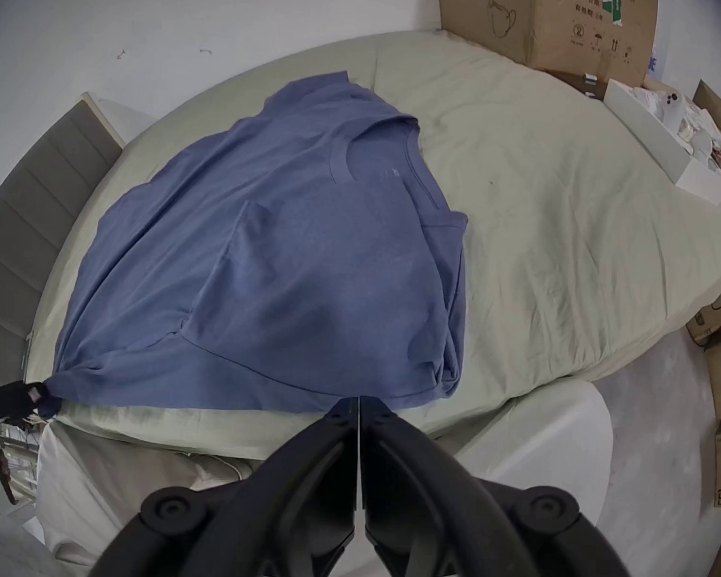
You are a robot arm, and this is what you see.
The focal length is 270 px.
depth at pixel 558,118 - 287 mm.
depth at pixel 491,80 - 363 mm.
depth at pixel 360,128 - 300 mm.
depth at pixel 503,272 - 190 mm.
